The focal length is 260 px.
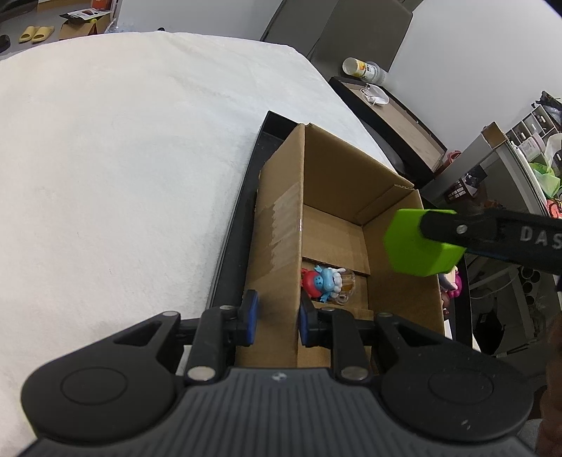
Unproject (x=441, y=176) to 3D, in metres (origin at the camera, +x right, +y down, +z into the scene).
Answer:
(0.383, -0.139, 0.521)

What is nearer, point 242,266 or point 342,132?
point 242,266

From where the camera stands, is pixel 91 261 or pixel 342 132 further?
pixel 342 132

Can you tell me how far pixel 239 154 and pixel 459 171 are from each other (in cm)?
46.1

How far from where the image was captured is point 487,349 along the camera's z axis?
0.59 meters

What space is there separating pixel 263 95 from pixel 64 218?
1.122 feet

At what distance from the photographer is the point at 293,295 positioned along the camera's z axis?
0.13m

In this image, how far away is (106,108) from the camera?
0.787 feet

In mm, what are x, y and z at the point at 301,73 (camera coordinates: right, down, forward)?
(49, -347, 486)

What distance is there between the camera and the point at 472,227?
0.335ft

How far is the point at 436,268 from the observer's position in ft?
0.49

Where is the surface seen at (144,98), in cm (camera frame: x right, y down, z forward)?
(-17.3, -17.6, 27.2)

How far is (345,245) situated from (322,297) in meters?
0.08

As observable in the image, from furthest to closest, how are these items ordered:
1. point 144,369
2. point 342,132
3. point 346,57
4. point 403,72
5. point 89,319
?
point 403,72, point 346,57, point 342,132, point 89,319, point 144,369

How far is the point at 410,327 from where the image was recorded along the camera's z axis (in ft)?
0.27

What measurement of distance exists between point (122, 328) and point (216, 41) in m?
0.54

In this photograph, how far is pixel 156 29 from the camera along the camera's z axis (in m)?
0.93

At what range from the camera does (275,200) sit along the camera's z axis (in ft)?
0.63

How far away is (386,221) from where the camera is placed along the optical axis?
280 mm

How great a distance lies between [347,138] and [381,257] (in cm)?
25.0

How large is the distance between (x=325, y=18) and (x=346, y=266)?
2.413 ft

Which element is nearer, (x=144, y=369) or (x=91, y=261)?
(x=144, y=369)

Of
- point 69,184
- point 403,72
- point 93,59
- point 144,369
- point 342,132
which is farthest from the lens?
point 403,72
